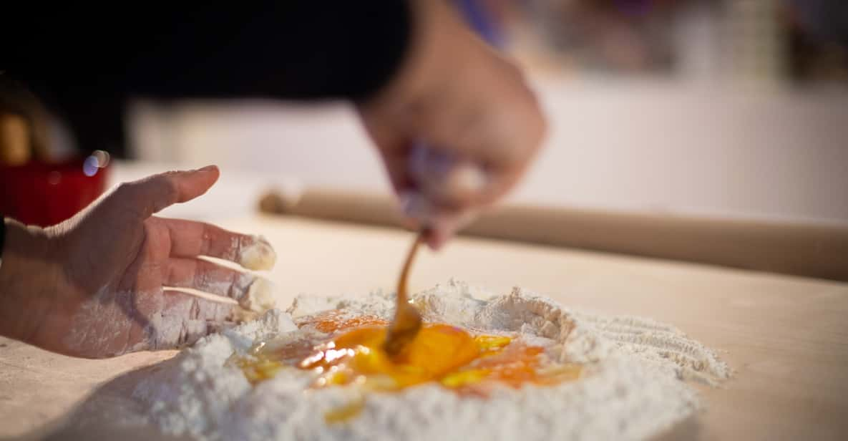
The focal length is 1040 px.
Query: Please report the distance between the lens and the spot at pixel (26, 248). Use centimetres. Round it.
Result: roughly 67 cm
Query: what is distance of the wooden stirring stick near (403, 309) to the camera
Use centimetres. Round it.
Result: roughly 61 cm
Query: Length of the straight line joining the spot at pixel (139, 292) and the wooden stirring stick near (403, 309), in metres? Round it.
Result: roughly 0.20 m
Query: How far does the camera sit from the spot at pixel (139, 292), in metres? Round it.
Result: roughly 0.70 m
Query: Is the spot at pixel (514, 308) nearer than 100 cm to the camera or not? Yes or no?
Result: yes
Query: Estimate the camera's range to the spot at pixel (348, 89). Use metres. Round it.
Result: roughly 0.51 m
